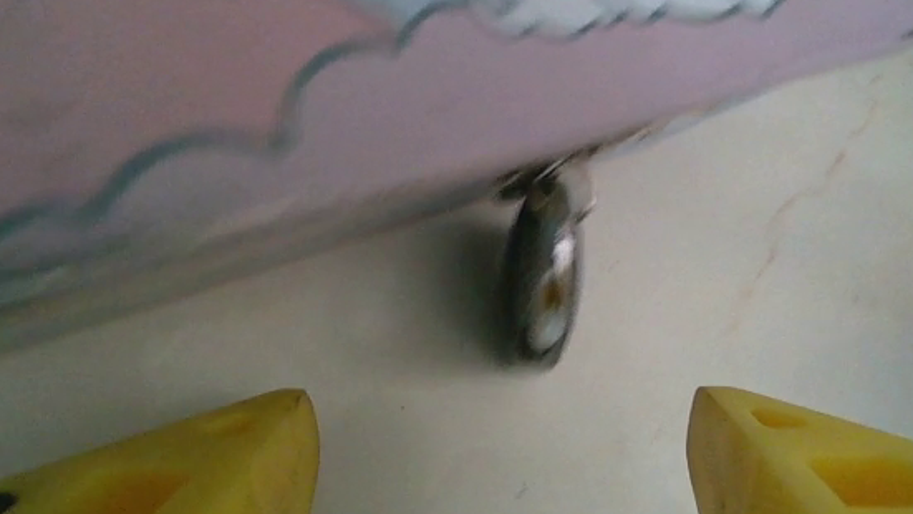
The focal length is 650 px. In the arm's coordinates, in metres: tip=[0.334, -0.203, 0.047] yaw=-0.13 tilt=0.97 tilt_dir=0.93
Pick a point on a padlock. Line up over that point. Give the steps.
Padlock: pixel (544, 274)
Where the gripper would land: (401, 423)
Gap right in the picture ≈ 0.009 m
Gap up in the picture ≈ 0.023 m
Picture right, in the arm's axes = (cos(yaw), sin(yaw)) = (cos(-0.13), sin(-0.13)) = (0.992, -0.130)
Picture up, in the arm's axes = (-sin(yaw), cos(yaw)) = (0.130, 0.992)
Move = gap right × picture right + gap up × picture up = 0.009 × (0.992, -0.130) + 0.023 × (0.130, 0.992) = (0.012, 0.022) m
Goal = tip + move = (0.334, -0.203) + (0.012, 0.022) = (0.346, -0.181) m
Length of the move = √(0.012² + 0.022²) = 0.025 m
Lined up already (within 0.02 m)? 0.025 ≥ 0.02, so no
